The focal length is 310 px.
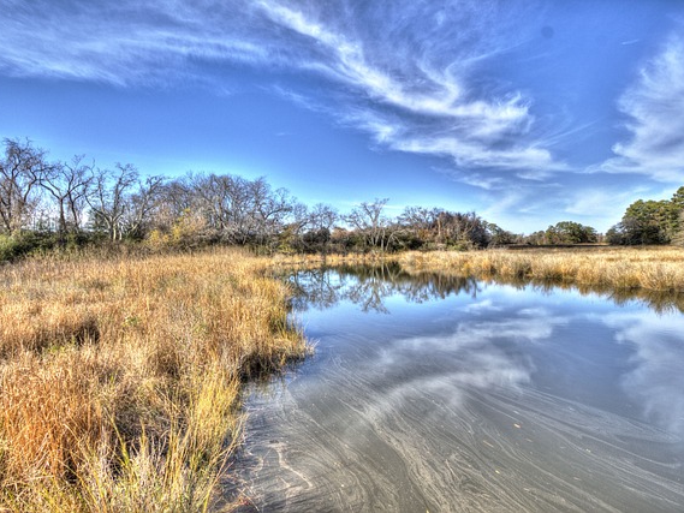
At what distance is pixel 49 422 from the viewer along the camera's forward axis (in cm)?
205

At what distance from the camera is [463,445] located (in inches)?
115

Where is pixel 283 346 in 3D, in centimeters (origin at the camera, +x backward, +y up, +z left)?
(-523, -150, 97)

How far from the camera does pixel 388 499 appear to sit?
7.54ft

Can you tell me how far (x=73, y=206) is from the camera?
25.1m

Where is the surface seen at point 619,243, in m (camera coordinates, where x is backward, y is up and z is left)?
(-42.36, 1.80, -38.33)

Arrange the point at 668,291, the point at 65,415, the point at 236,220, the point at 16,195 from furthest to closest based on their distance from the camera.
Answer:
the point at 236,220, the point at 16,195, the point at 668,291, the point at 65,415

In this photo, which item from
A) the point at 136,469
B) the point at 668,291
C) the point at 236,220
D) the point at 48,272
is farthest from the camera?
the point at 236,220

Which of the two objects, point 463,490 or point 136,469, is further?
point 463,490

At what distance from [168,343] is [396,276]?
15.8 meters

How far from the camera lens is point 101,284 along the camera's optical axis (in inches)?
300

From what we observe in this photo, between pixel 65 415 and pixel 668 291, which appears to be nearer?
pixel 65 415

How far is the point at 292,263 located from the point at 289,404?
22.0m

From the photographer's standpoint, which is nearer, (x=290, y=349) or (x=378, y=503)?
(x=378, y=503)

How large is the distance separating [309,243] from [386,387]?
33798 mm

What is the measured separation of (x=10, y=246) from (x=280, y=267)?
11.1 metres

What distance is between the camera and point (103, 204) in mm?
30513

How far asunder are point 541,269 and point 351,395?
1572 cm

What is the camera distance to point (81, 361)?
10.3ft

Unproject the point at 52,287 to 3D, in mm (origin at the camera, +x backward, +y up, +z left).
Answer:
(-6714, -659, 6060)

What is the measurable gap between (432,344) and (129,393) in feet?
16.2

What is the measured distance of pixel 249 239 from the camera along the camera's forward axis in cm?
2938

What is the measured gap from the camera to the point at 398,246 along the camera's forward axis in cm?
4150
